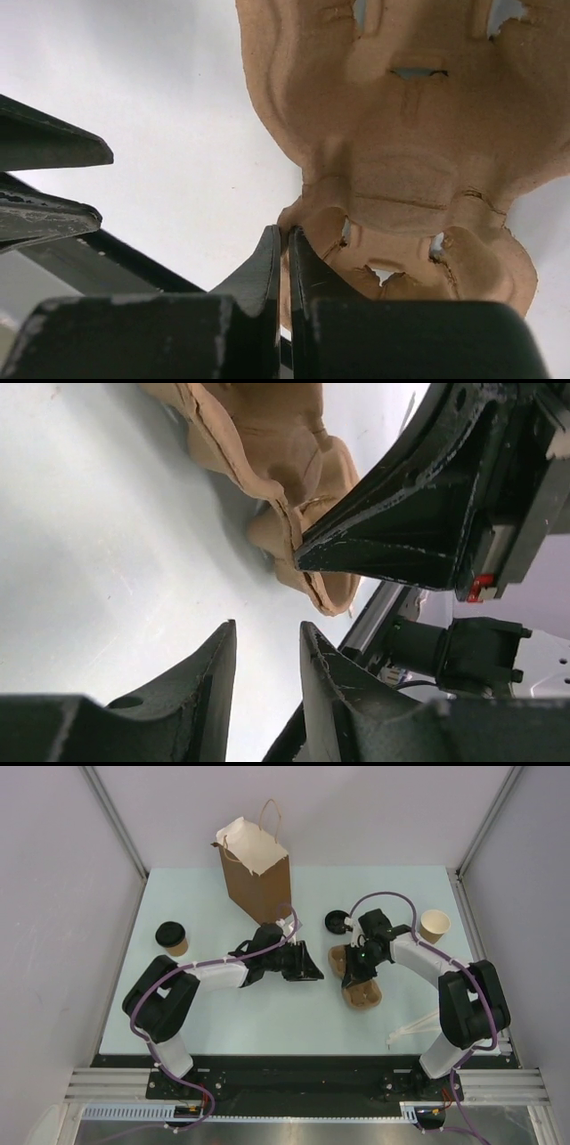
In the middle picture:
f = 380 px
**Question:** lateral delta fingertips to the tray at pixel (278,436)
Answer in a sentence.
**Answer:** I need to move sideways to line up with the tray at pixel (278,436), and the move is 0.6 cm right.

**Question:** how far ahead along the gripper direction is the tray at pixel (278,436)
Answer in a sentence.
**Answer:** The gripper's remaining advance to be level with the tray at pixel (278,436) is 11.7 cm.

